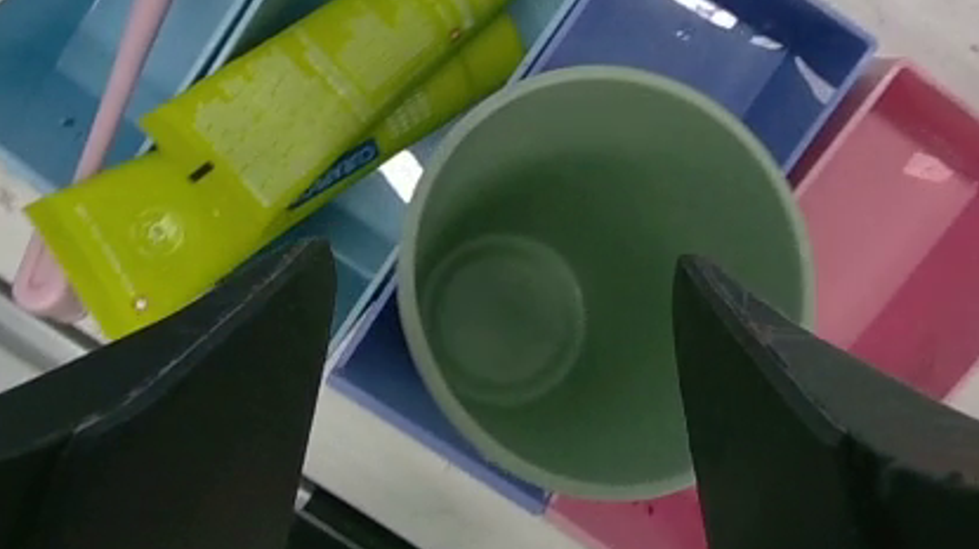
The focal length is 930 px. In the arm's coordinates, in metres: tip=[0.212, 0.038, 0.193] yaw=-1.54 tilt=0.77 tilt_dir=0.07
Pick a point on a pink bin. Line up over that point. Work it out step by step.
Pink bin: at (942, 227)
Spot straight below the gripper: (532, 179)
Offset right in the picture ≈ 0.139 m
Offset up in the picture ≈ -0.025 m
Picture right, in the arm's axes = (cos(yaw), sin(yaw)) = (cos(-1.54), sin(-1.54)) = (0.031, -1.000)
Picture up, in the arm's axes = (-sin(yaw), cos(yaw)) = (1.000, 0.031)
Move = offset right × picture right + offset up × picture up = 0.139 × (0.031, -1.000) + (-0.025) × (1.000, 0.031) = (-0.021, -0.140) m
New position = tip + move = (0.212, 0.038) + (-0.021, -0.140) = (0.191, -0.102) m
Distance to move = √((-0.021)² + (-0.140)²) = 0.142 m
Lined up to begin with (within 0.02 m)? 0.142 ≥ 0.02, so no
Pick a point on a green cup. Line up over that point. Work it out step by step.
Green cup: at (560, 208)
Spot straight below the gripper: (532, 179)
Offset right in the picture ≈ 0.007 m
Offset up in the picture ≈ -0.012 m
Picture right, in the arm's axes = (cos(yaw), sin(yaw)) = (cos(-1.54), sin(-1.54)) = (0.031, -1.000)
Picture up, in the arm's axes = (-sin(yaw), cos(yaw)) = (1.000, 0.031)
Move = offset right × picture right + offset up × picture up = 0.007 × (0.031, -1.000) + (-0.012) × (1.000, 0.031) = (-0.012, -0.007) m
New position = tip + move = (0.212, 0.038) + (-0.012, -0.007) = (0.200, 0.031) m
Distance to move = √((-0.012)² + (-0.007)²) = 0.014 m
Lined up to begin with (within 0.02 m)? 0.014 < 0.02, so yes
